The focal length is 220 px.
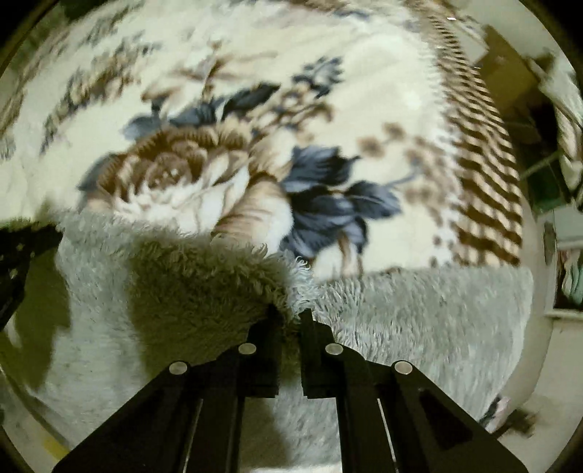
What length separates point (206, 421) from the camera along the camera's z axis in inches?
1.56

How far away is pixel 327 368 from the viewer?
0.064 meters
